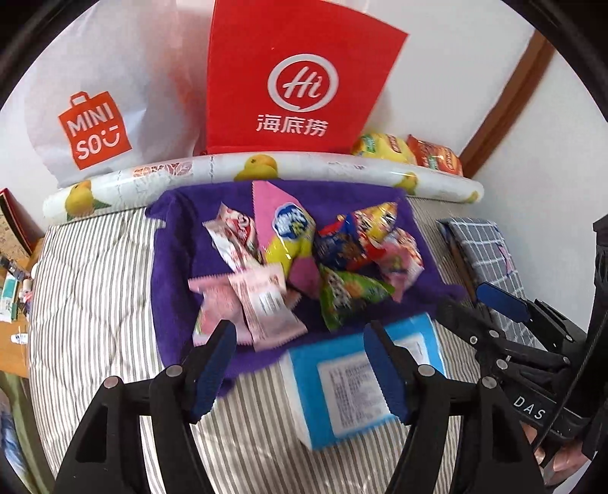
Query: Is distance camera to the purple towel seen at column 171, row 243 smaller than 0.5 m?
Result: Yes
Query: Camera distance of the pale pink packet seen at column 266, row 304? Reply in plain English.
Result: It's roughly 0.208 m from the lens.
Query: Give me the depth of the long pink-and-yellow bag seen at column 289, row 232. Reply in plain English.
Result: It's 0.213 m away.
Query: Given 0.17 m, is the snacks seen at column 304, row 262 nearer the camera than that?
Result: No
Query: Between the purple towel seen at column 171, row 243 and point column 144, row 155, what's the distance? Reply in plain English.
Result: My estimate is 0.125 m.
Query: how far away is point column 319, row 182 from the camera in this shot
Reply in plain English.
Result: Maybe 0.306 m.
